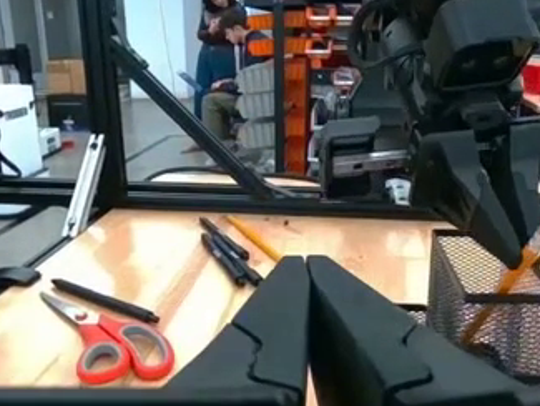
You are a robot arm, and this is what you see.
What's the z-distance of pixel (381, 42) from the camera? (in millimetres)
386 mm

What's the z-distance of pixel (519, 177) from the camera? (in millimetres)
303 mm

What's the z-distance of pixel (4, 110) from the camera? (in millimetres)
3000 mm

What's the z-distance of pixel (93, 248) from the camera? (in millimetres)
624 mm

